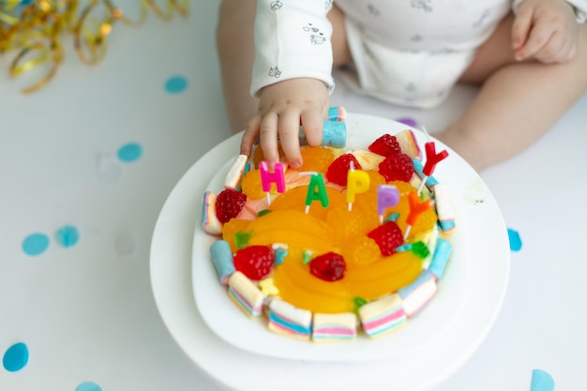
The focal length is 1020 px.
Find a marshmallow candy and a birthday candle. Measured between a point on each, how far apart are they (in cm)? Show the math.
Marshmallow candy: pixel (383, 315), depth ≈ 69.9 cm
Birthday candle: pixel (272, 178), depth ≈ 75.6 cm
Gap across the image ≈ 12.2 cm
Depth gap = 75.6 - 69.9 = 5.7 cm
Distance = sqrt(gap across the image^2 + depth gap^2) = sqrt(12.2^2 + 5.7^2) = 13.5 cm
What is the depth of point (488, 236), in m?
0.774
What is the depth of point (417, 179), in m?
0.782
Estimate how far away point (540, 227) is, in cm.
91.9
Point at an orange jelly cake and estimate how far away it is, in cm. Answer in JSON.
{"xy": [333, 238], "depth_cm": 74.5}
